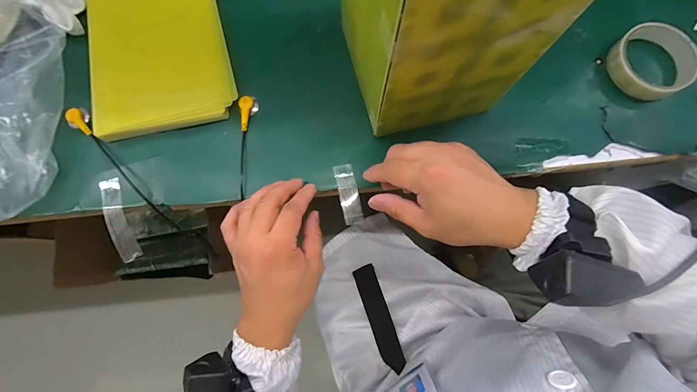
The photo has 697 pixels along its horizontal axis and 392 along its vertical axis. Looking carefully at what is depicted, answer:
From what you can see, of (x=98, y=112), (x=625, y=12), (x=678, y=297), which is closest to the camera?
(x=678, y=297)

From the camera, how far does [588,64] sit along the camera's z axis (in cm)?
37.4

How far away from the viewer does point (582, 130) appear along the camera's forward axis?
0.356 m

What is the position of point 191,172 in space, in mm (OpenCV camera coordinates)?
(-173, -25, 346)

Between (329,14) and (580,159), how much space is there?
33.7 cm

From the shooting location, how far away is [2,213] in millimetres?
317

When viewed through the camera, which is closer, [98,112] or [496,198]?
[496,198]

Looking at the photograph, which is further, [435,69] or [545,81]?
[545,81]

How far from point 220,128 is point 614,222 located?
1.245 feet

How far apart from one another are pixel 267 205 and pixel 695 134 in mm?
478

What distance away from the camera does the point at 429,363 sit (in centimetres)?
33.6

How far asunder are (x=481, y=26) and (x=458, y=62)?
38 mm

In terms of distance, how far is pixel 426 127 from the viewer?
0.351 metres

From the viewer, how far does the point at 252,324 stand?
286mm

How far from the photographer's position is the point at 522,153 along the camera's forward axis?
1.154 feet

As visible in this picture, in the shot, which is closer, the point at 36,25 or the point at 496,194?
the point at 496,194

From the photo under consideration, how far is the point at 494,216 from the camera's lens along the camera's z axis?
0.245m

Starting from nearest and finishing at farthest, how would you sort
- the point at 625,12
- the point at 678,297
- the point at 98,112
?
the point at 678,297 < the point at 98,112 < the point at 625,12

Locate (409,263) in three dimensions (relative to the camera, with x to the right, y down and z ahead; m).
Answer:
(0.097, 0.107, 0.499)

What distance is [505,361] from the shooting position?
0.298 meters

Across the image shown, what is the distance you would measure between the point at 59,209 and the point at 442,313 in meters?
0.482

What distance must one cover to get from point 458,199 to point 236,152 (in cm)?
23.9

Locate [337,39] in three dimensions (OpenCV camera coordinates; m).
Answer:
(-0.013, -0.188, 0.378)
